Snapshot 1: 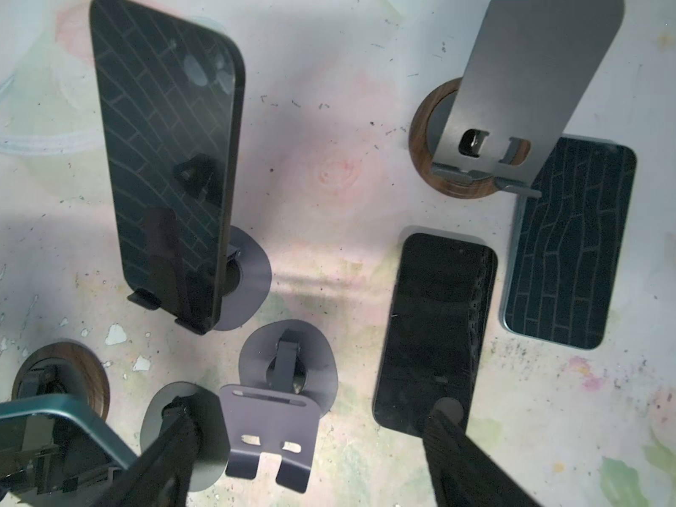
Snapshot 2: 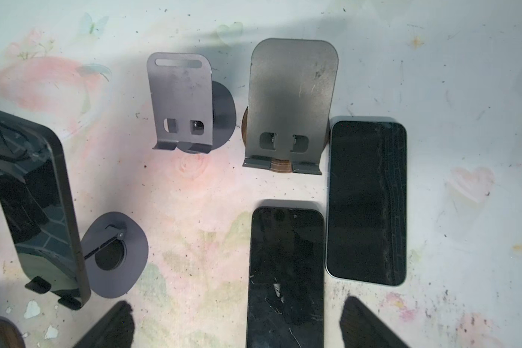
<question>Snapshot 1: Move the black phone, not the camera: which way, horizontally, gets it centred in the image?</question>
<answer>left</answer>
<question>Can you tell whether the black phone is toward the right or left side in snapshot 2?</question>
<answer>left</answer>
